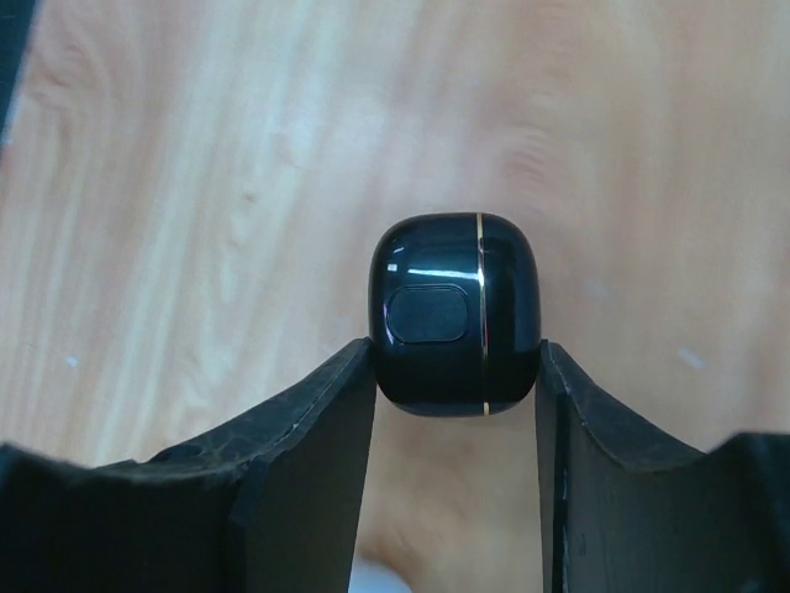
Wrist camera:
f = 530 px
Across, is the black earbud near (453, 278) bigger than 20 millimetres?
A) Yes
B) No
Answer: A)
